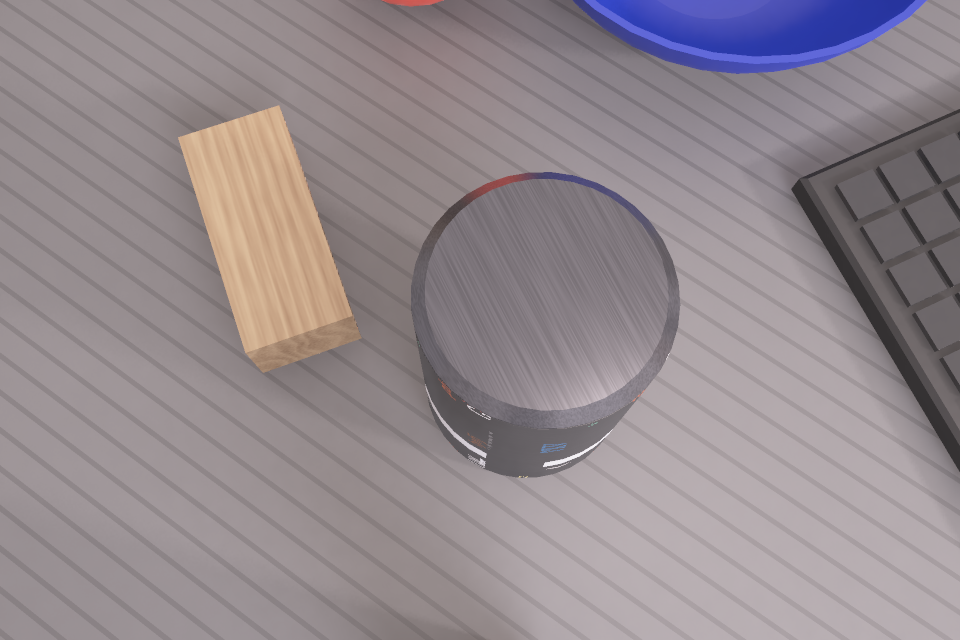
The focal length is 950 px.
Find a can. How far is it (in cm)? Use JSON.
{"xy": [540, 319], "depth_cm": 25.5}
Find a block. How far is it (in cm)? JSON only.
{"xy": [268, 240], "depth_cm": 34.6}
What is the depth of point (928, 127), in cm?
38.1
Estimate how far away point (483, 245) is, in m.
0.26
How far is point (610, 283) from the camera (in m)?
0.26
